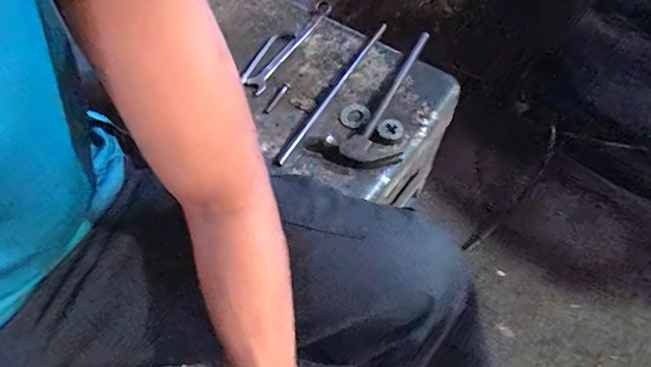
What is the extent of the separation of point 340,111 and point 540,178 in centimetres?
59.4

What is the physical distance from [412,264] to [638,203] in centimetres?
84.4

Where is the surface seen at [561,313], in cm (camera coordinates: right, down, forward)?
(46.5, 25.6, 87.2)

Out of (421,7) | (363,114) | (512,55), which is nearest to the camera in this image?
(363,114)

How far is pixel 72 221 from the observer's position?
0.320 m

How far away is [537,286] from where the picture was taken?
904 millimetres

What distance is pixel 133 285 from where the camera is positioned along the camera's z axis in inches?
16.59

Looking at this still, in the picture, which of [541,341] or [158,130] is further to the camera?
[541,341]

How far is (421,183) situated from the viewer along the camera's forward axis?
0.721m

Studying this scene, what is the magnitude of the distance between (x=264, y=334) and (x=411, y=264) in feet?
0.460

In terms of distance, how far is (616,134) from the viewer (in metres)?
1.010

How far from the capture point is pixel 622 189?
39.50 inches

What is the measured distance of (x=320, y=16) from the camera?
0.747 metres

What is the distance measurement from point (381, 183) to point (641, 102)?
0.727 meters

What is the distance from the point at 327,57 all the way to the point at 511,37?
0.873m

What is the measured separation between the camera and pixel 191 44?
25.5cm

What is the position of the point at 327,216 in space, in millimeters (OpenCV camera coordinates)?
(1, 31, 411)

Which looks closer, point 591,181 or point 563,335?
point 563,335

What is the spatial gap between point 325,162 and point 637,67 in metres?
0.818

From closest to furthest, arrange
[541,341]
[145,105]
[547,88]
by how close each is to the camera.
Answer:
[145,105] → [541,341] → [547,88]

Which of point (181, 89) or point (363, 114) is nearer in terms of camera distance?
point (181, 89)

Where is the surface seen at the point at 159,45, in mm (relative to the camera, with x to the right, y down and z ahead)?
(-93, -77, 247)

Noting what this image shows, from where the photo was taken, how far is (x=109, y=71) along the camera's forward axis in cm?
24.7
